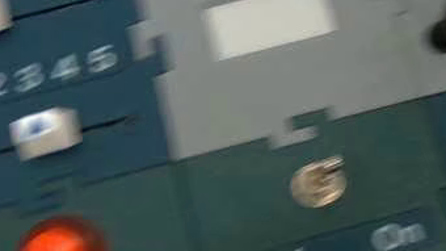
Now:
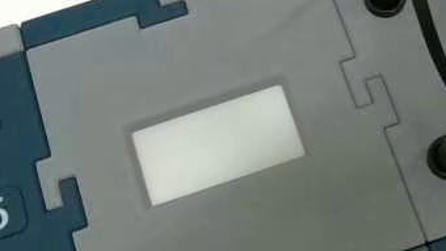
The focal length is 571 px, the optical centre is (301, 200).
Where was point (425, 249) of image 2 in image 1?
[421, 101]
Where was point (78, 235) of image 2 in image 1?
[159, 79]
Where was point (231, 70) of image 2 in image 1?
out of view
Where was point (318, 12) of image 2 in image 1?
out of view
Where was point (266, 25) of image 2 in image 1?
out of view
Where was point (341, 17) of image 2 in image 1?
out of view
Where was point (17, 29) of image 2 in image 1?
out of view
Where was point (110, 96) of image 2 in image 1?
out of view
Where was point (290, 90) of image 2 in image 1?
out of view
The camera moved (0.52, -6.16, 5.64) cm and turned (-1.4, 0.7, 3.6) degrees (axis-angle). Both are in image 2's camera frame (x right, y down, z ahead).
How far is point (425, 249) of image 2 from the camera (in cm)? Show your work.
In image 1: (421, 101)
Lens distortion: small
Corrected for the turn = (421, 101) rotated by (1.4, -0.7, -3.6) degrees = (407, 80)
Parallax in y = 80 - 249 = -169 px
Pixels from centre = 80 - 200 = -120 px
Depth = (focal length * move down - pixels from centre * move ahead) / parallax = (571 * (-6.16) - (-120) * 5.64) / (-169) = (-3517.36 - (-676.8)) / (-169) = -2840.56 / (-169) = 16.8 cm
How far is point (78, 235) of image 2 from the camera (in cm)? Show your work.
In image 1: (159, 79)
Lens distortion: small
Corrected for the turn = (159, 79) rotated by (1.4, -0.7, -3.6) degrees = (143, 73)
Parallax in y = 73 - 235 = -162 px
Pixels from centre = 73 - 200 = -127 px
Depth = (focal length * move down - pixels from centre * move ahead) / parallax = (571 * (-6.16) - (-127) * 5.64) / (-162) = (-3517.36 - (-716.28)) / (-162) = -2801.08 / (-162) = 17.3 cm
